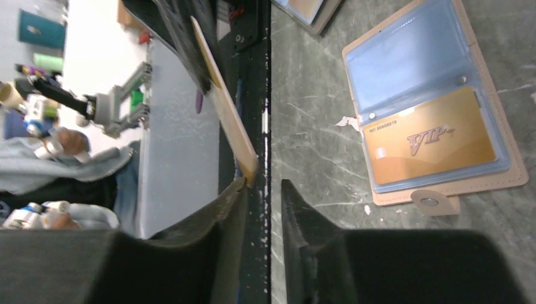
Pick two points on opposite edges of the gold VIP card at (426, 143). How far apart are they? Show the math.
Actual span ~ 5.5 cm
Endpoints: (414, 106), (437, 173)
Span in pixels = sqrt((437 - 414)**2 + (173 - 106)**2) = 71 px
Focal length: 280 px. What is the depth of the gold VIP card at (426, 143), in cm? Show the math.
Depth = focal length * actual span / span in pixels = 280 * 5.5 / 71 = 21.7 cm
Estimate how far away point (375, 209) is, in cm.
24.4
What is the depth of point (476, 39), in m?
0.196
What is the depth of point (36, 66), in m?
2.138
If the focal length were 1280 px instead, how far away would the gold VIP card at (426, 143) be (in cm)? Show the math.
Depth = focal length * actual span / span in pixels = 1280 * 5.5 / 71 = 99.2 cm
